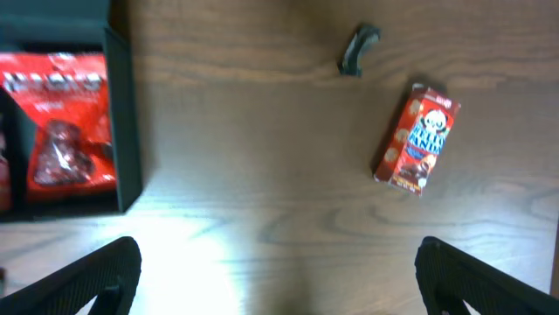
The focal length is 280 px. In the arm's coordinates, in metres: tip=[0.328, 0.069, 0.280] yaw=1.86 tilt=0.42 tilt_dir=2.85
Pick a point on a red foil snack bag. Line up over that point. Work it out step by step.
Red foil snack bag: pixel (55, 83)
Going straight down, the gripper lands at: (225, 164)
Error right in the picture ≈ -0.173 m
Error up in the picture ≈ 0.091 m
Picture right, in the arm's axes = (cos(yaw), sin(yaw)) = (cos(1.86), sin(1.86)) = (-0.285, 0.958)
Picture up, in the arm's axes = (-sin(yaw), cos(yaw)) = (-0.958, -0.285)
Move = error right · picture right + error up · picture up = -0.173 · (-0.285, 0.958) + 0.091 · (-0.958, -0.285) = (-0.038, -0.192) m
Target = tip + move = (0.328, 0.069) + (-0.038, -0.192) = (0.290, -0.123) m
Distance to move = √((-0.038)² + (-0.192)²) = 0.196 m
Lined up before the move (within 0.02 m)? 0.196 ≥ 0.02, so no
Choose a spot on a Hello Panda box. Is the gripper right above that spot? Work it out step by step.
Hello Panda box: pixel (425, 122)
Going straight down, the gripper lands at: (225, 164)
Error right in the picture ≈ 0.270 m
Error up in the picture ≈ 0.058 m
Picture right, in the arm's axes = (cos(yaw), sin(yaw)) = (cos(1.86), sin(1.86)) = (-0.285, 0.958)
Picture up, in the arm's axes = (-sin(yaw), cos(yaw)) = (-0.958, -0.285)
Move = error right · picture right + error up · picture up = 0.270 · (-0.285, 0.958) + 0.058 · (-0.958, -0.285) = (-0.133, 0.242) m
Target = tip + move = (0.328, 0.069) + (-0.133, 0.242) = (0.195, 0.311) m
Distance to move = √((-0.133)² + 0.242²) = 0.276 m
Lined up (within 0.02 m)? 0.276 ≥ 0.02, so no
